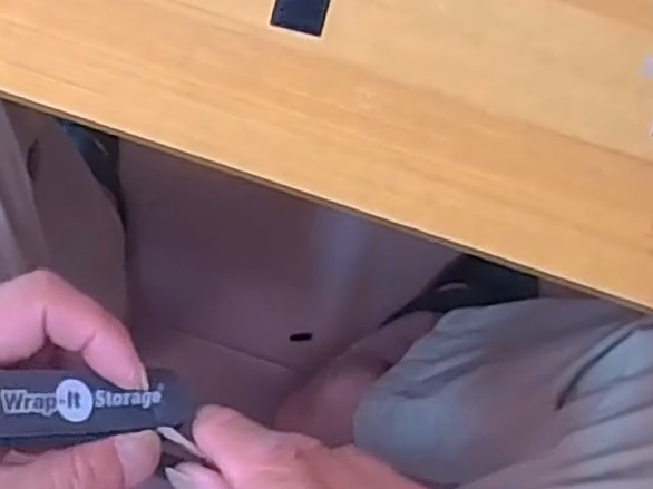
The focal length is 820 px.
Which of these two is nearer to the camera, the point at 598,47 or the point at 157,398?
the point at 157,398

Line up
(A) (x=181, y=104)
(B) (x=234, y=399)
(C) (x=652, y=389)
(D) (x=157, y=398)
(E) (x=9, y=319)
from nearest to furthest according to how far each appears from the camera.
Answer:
(E) (x=9, y=319)
(D) (x=157, y=398)
(A) (x=181, y=104)
(C) (x=652, y=389)
(B) (x=234, y=399)

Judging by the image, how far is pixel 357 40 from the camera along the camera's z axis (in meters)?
0.307

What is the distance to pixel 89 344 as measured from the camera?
0.241 meters

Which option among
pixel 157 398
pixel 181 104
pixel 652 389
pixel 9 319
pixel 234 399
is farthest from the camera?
pixel 234 399

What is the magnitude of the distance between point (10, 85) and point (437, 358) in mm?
440

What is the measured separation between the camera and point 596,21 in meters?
0.323

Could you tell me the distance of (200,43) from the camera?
0.297 m

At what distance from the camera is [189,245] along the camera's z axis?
831 millimetres

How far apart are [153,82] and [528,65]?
0.139 m

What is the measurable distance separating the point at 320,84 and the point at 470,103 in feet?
0.183

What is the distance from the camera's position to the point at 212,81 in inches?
11.69

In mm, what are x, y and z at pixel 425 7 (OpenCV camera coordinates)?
(35, -88, 312)

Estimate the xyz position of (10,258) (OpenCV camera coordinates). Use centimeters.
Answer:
(-14.6, 0.7, 36.6)

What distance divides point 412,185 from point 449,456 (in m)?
0.305

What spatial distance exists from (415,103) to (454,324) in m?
0.394

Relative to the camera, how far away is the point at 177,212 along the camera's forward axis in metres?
0.828

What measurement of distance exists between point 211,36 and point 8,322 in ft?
0.428

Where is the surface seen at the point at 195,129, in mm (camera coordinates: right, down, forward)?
(-48, -42, 295)

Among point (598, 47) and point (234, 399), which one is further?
point (234, 399)

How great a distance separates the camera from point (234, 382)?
0.823 m

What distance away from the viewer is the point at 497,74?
12.43 inches

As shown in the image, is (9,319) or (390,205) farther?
(390,205)
